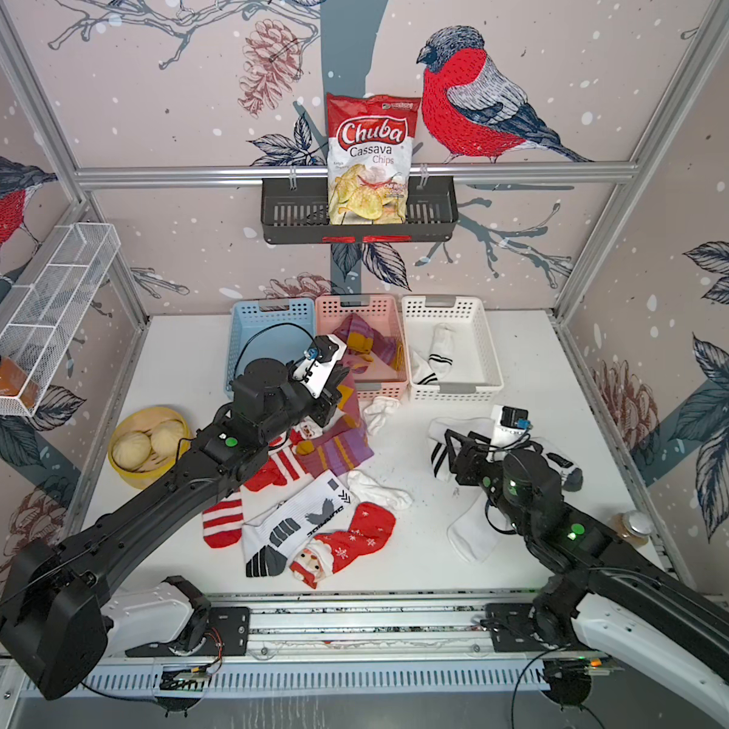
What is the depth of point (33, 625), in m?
0.419
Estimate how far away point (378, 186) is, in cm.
87.0
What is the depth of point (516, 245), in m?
1.146
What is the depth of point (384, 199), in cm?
88.2
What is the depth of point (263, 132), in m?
0.913
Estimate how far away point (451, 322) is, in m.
1.197
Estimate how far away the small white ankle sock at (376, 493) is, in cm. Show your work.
Opposite edges: (346, 480), (406, 506)
True span ≈ 12.7 cm
Span in pixels = √((406 - 346)² + (506 - 480)²) = 65 px
Focal length ≈ 440 px
Distance = focal length · true span / span in pixels = 440 · 12.7 / 65 = 86.0 cm
